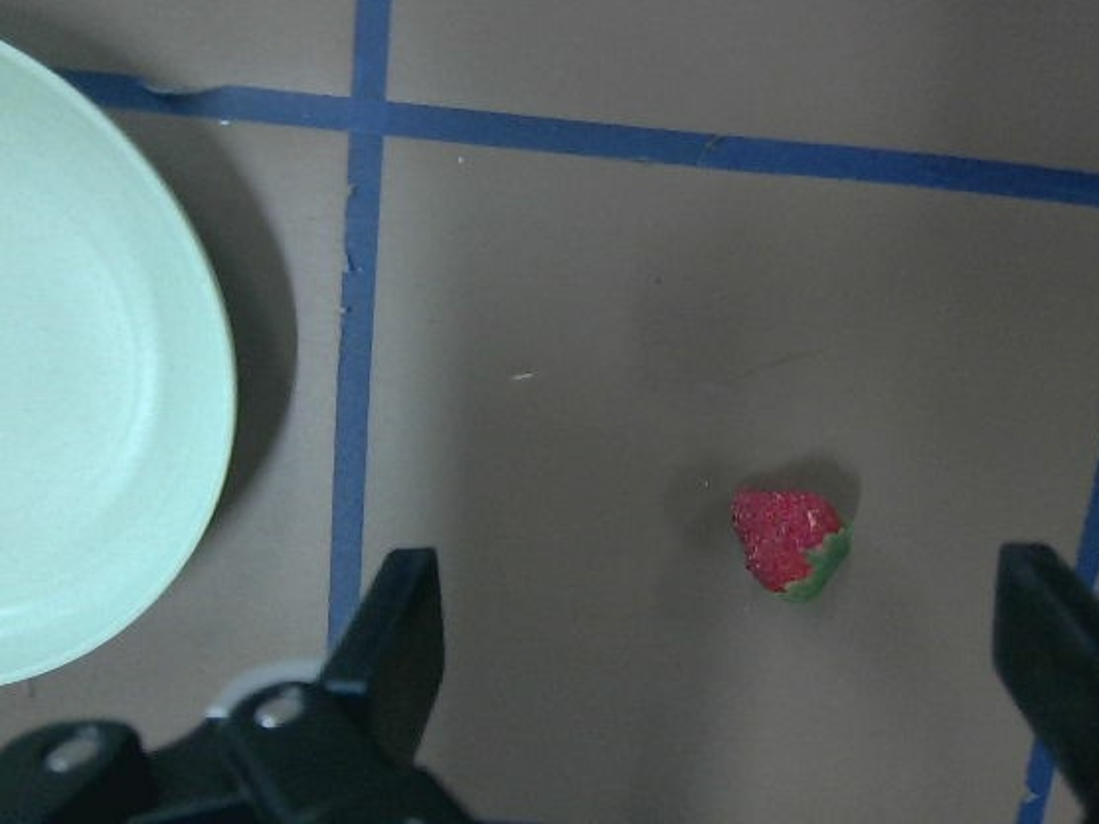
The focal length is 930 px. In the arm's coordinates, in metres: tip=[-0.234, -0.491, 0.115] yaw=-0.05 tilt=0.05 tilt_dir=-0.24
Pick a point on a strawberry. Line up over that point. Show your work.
Strawberry: pixel (793, 536)
Where the gripper would land: (675, 383)
Error right in the image ≈ 0.033 m
Error up in the image ≈ -0.040 m
Image right, in the arm's axes = (cos(yaw), sin(yaw)) = (cos(-0.05), sin(-0.05)) = (0.999, -0.050)
Image up, in the arm's axes = (-sin(yaw), cos(yaw)) = (0.050, 0.999)
Move = error right · image right + error up · image up = 0.033 · (0.999, -0.050) + (-0.040) · (0.050, 0.999) = (0.031, -0.042) m
New position = tip + move = (-0.234, -0.491) + (0.031, -0.042) = (-0.203, -0.533) m
Distance to move = √(0.031² + (-0.042)²) = 0.052 m
Lined up before moving (within 0.02 m)? 0.052 ≥ 0.02, so no
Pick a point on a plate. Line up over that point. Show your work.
Plate: pixel (115, 344)
Where the gripper would land: (675, 383)
Error right in the image ≈ -0.163 m
Error up in the image ≈ 0.017 m
Image right, in the arm's axes = (cos(yaw), sin(yaw)) = (cos(-0.05), sin(-0.05)) = (0.999, -0.050)
Image up, in the arm's axes = (-sin(yaw), cos(yaw)) = (0.050, 0.999)
Move = error right · image right + error up · image up = -0.163 · (0.999, -0.050) + 0.017 · (0.050, 0.999) = (-0.162, 0.025) m
New position = tip + move = (-0.234, -0.491) + (-0.162, 0.025) = (-0.396, -0.466) m
Distance to move = √((-0.162)² + 0.025²) = 0.164 m
Lined up before moving (within 0.02 m)? 0.164 ≥ 0.02, so no
